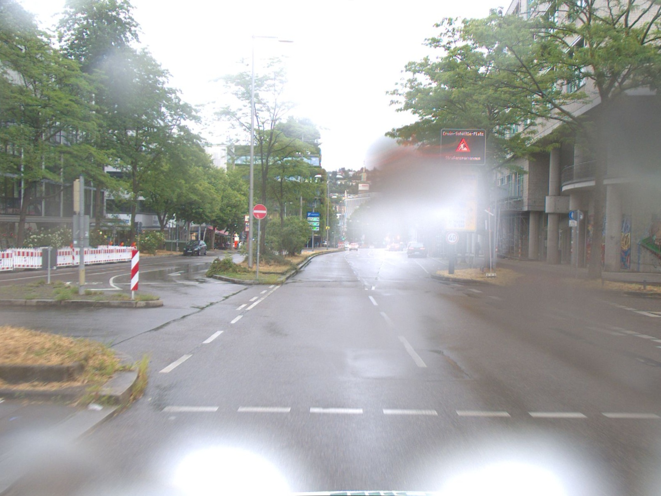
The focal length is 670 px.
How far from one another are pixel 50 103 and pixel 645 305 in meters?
35.3

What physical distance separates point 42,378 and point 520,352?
6494 millimetres

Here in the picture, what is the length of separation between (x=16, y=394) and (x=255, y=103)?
98.7 ft

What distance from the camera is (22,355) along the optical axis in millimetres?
7339

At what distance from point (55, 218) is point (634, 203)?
146 ft

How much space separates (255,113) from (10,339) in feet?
96.0

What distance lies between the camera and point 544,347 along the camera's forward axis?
10.4 metres

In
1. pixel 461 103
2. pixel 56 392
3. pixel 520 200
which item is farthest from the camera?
pixel 520 200

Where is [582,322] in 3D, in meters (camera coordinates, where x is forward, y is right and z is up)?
(14.45, 5.50, -1.54)

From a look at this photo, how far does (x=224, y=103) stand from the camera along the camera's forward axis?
38.6 m

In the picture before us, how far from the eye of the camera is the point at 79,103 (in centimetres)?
4416

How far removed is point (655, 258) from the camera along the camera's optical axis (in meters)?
34.3

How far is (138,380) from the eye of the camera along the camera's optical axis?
6921 millimetres

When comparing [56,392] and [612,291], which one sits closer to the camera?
[56,392]

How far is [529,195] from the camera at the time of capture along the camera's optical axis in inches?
2188

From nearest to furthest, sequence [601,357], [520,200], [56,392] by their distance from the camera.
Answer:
[56,392] → [601,357] → [520,200]

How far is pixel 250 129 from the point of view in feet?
127

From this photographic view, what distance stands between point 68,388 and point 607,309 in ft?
48.2

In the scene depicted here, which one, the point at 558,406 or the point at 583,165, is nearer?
the point at 558,406

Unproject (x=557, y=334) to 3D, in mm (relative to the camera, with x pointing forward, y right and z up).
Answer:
(12197, 4190, -1511)

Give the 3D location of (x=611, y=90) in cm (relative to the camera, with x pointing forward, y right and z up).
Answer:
(2768, 1180, 629)

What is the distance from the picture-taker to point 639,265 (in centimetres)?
3546
